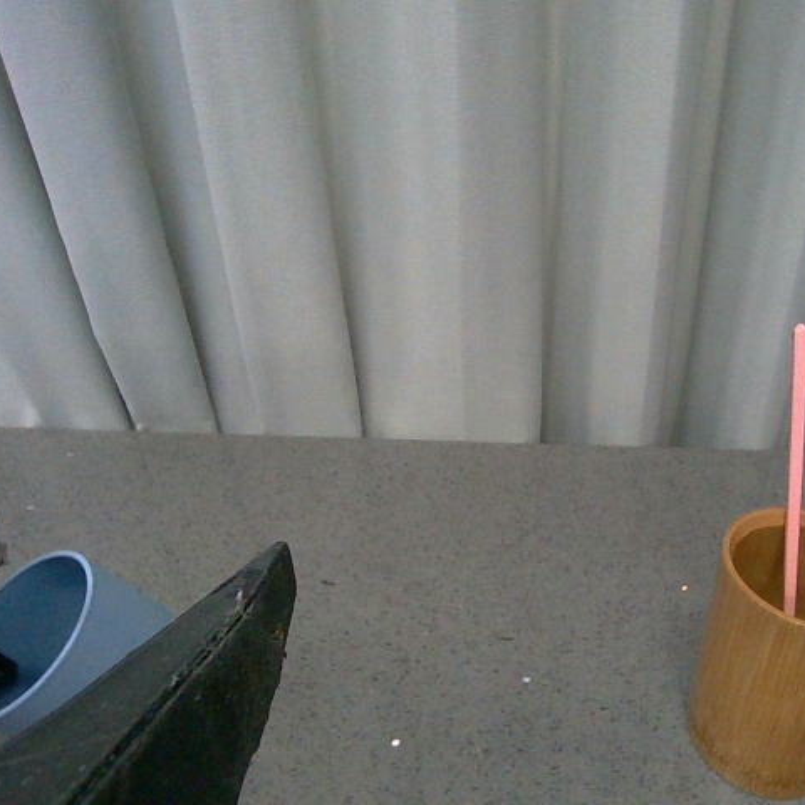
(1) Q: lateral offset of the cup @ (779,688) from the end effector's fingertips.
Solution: right: 118 millimetres
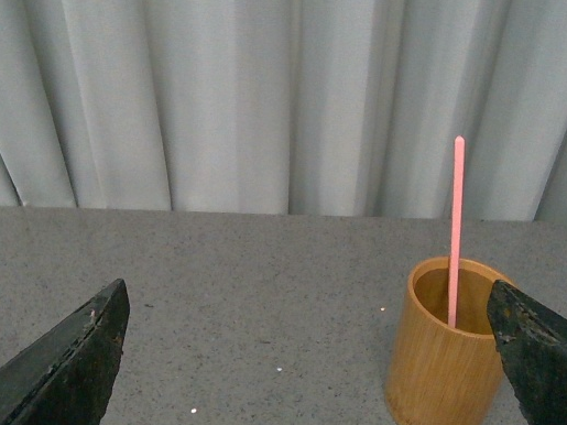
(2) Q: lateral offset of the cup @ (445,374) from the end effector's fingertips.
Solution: right: 118 millimetres
